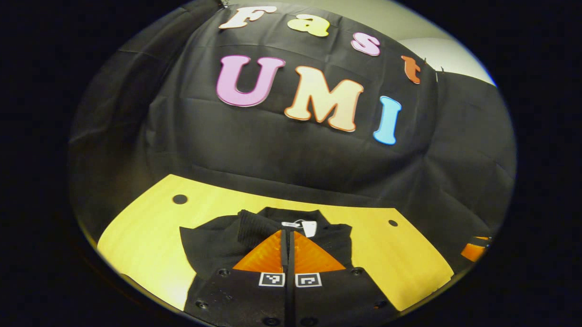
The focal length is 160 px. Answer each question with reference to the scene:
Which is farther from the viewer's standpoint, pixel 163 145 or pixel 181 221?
pixel 163 145

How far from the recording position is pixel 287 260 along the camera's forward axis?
3.24 inches

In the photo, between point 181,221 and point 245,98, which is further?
point 245,98

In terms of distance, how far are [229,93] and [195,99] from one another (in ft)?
0.575

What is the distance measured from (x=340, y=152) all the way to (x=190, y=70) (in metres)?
0.899

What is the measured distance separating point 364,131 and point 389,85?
1.184 ft

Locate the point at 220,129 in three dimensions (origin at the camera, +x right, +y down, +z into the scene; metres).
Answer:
(-0.310, -0.171, 0.597)

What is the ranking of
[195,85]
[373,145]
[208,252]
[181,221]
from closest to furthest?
1. [208,252]
2. [181,221]
3. [195,85]
4. [373,145]

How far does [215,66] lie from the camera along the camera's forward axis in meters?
0.497

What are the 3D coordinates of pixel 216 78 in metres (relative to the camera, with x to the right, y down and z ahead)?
(-0.337, -0.442, 0.518)

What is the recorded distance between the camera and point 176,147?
0.595 m

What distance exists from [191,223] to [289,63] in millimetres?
749

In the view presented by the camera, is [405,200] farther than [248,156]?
Yes

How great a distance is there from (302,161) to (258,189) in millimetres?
253

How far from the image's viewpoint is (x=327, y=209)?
52.9 centimetres

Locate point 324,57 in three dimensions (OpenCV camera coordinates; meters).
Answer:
(0.154, -0.558, 0.517)

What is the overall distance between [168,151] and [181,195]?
1.345ft

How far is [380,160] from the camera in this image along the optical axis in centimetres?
71.3

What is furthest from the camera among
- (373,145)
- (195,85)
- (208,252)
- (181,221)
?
(373,145)

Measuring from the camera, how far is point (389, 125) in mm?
655

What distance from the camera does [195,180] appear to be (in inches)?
26.17

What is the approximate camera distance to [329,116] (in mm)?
640

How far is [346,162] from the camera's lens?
0.702m
